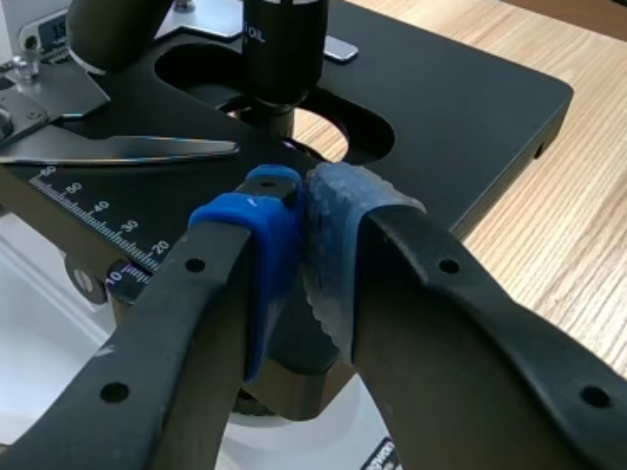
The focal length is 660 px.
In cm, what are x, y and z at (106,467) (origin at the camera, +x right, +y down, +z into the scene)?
(-1.9, 2.2, 6.0)

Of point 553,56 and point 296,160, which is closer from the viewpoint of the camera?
point 296,160

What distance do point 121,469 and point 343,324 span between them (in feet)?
0.205

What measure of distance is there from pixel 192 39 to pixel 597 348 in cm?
28.1

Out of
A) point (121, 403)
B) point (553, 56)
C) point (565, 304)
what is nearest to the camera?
point (121, 403)

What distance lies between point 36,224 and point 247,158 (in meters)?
0.057

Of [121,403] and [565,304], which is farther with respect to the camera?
[565,304]

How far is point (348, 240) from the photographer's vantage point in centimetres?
11.3

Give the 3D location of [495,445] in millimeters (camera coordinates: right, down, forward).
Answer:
(21, 24, 80)

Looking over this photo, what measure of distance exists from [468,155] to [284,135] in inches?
2.25

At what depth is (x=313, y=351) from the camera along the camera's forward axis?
12.9cm

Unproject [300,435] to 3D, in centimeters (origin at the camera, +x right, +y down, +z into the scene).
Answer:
(-0.5, 7.3, 24.6)

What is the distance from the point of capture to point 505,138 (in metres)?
0.183

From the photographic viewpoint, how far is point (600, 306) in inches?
15.64

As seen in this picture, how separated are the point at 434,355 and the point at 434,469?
1.7 centimetres

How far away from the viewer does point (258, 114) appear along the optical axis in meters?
0.196

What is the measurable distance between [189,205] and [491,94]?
0.323ft

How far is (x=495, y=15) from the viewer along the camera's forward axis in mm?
658

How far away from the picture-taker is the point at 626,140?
0.519m

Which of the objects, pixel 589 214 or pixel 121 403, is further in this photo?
pixel 589 214

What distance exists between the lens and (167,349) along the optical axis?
0.250ft

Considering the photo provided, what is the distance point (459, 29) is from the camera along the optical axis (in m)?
0.632

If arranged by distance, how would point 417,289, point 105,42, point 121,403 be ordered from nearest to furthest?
point 121,403, point 417,289, point 105,42
